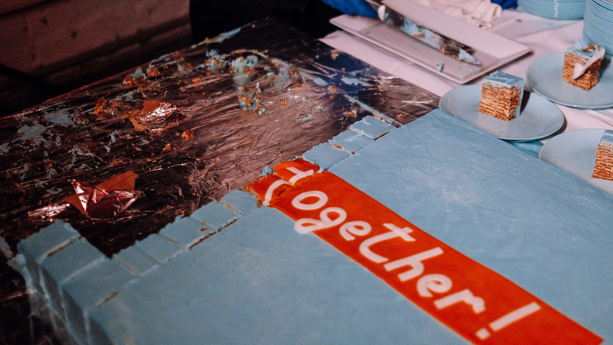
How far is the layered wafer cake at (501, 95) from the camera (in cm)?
118.3
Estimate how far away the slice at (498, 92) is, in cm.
118.3
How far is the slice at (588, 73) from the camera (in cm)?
130.4
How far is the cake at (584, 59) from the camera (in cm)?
130.4
